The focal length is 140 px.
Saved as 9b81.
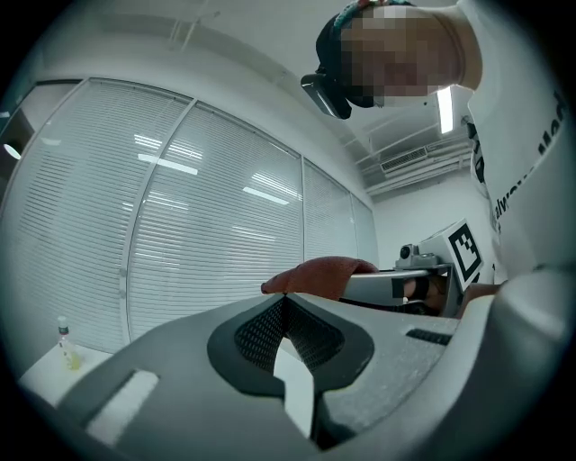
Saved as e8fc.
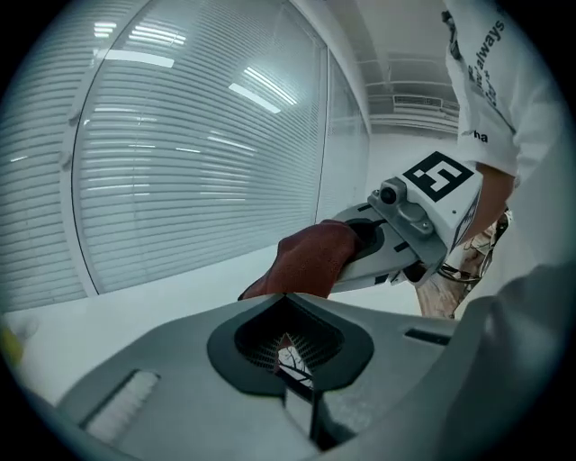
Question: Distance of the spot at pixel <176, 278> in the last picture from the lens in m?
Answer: 0.31 m

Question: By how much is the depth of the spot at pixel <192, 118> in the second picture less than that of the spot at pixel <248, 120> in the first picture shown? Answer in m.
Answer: 0.65 m

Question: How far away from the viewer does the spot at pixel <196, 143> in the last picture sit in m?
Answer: 0.31 m

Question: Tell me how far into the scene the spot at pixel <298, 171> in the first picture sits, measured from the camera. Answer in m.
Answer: 1.23 m

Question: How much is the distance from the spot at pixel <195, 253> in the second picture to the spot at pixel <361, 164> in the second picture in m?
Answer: 2.31 m

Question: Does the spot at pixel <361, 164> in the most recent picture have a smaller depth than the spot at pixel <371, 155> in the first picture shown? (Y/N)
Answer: Y

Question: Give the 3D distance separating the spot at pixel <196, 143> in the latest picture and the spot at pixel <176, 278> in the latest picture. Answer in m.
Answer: 0.39 m

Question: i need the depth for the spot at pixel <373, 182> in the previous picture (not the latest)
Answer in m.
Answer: 2.71 m

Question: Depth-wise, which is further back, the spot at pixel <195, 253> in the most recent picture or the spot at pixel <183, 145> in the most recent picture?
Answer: The spot at pixel <195, 253> in the most recent picture

